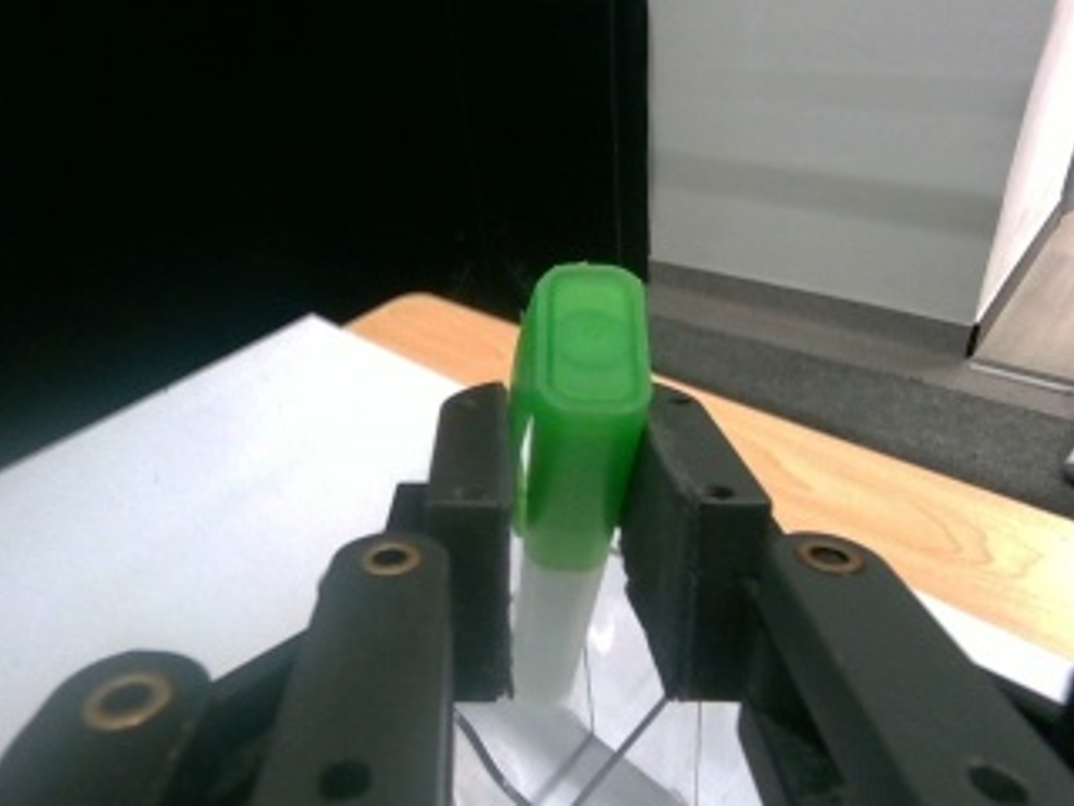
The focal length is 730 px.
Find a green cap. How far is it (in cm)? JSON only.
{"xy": [582, 384], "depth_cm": 9.0}
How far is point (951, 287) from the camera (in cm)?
147.8
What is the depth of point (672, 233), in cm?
180.1
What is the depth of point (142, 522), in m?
0.380
